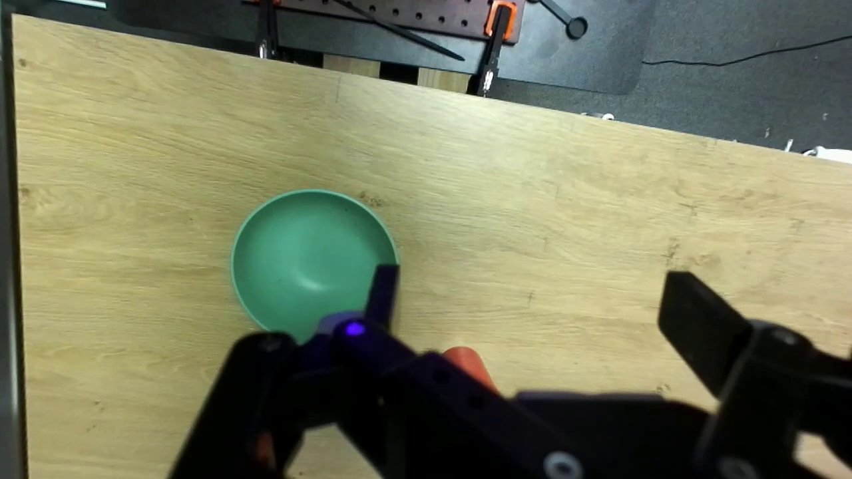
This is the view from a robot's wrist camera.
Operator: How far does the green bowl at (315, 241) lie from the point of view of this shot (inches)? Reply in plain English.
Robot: The green bowl at (315, 241) sits about 19.5 inches away.
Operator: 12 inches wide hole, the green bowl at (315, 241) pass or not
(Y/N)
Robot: Y
